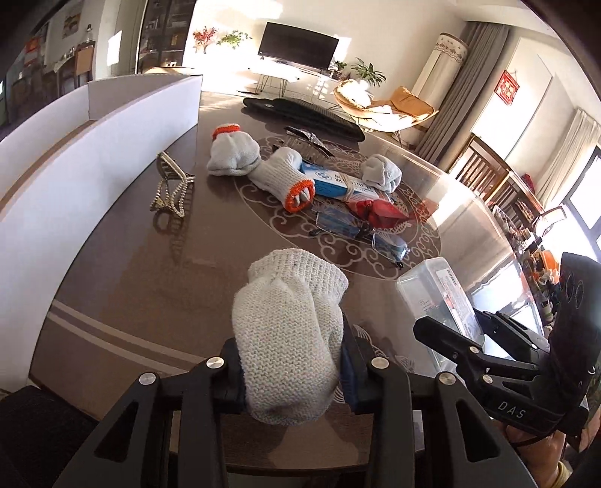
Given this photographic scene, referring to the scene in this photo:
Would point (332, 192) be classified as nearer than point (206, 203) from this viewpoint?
No

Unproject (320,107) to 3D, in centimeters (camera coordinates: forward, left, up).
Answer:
(53.0, -6.9, 41.8)

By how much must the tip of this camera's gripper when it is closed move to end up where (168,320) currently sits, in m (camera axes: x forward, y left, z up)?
(0.033, 0.102, -0.014)

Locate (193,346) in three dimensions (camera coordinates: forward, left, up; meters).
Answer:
(0.159, 0.079, -0.067)

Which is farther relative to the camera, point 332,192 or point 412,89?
point 412,89

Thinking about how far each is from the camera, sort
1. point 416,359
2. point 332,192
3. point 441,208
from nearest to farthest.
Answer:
point 416,359 < point 332,192 < point 441,208

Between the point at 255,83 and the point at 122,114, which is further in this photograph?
the point at 255,83

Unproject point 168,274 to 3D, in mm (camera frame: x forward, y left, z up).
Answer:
(186, 113, -12)

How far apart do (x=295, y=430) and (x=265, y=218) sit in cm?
21.5

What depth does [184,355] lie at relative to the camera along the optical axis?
153 millimetres

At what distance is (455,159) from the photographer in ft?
6.317

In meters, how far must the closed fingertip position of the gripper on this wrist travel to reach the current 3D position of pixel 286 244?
0.125

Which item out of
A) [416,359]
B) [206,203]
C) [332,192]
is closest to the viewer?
[416,359]

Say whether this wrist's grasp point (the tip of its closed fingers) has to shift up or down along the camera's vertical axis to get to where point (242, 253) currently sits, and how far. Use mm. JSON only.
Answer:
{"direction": "up", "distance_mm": 42}

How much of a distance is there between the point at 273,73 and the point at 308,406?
116.88 inches

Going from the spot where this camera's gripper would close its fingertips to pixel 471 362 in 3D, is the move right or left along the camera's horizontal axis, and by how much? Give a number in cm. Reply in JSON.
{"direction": "right", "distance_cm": 10.7}

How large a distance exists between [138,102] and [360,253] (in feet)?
1.054

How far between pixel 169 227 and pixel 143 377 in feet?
0.606

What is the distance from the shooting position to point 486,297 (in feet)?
1.024

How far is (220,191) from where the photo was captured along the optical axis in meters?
0.265

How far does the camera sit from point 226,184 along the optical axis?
0.899ft

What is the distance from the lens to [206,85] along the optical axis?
80.65 inches

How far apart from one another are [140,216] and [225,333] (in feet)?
0.530

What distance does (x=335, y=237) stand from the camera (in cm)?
27.3

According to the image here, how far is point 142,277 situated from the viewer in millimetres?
176

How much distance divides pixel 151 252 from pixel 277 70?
2845 mm

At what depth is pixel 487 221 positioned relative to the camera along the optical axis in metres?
0.555
